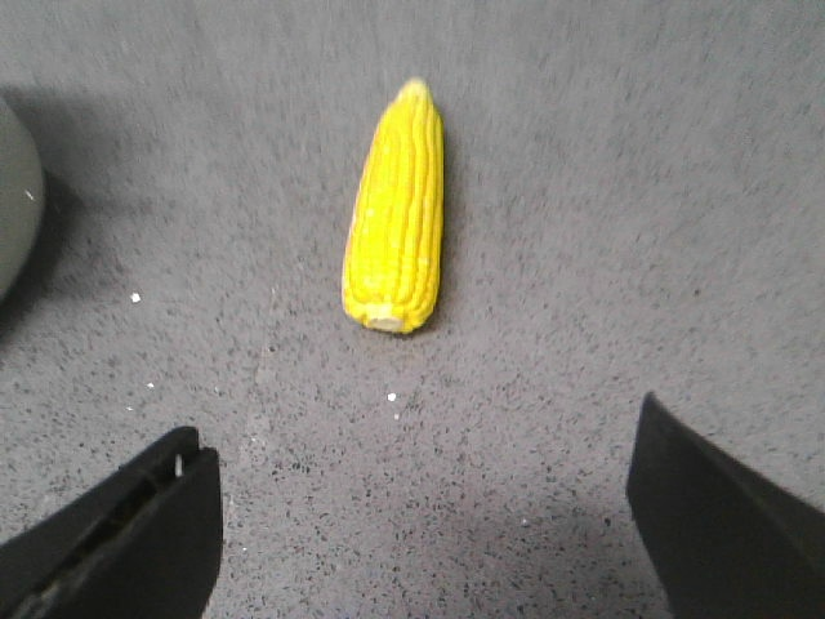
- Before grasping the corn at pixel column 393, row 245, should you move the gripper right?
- no
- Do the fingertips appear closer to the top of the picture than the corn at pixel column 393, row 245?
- no
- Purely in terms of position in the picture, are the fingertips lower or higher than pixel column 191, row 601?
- higher
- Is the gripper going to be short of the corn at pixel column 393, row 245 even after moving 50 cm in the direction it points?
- no
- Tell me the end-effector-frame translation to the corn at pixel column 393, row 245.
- left by 1.2 cm, down by 2.0 cm, forward by 21.7 cm
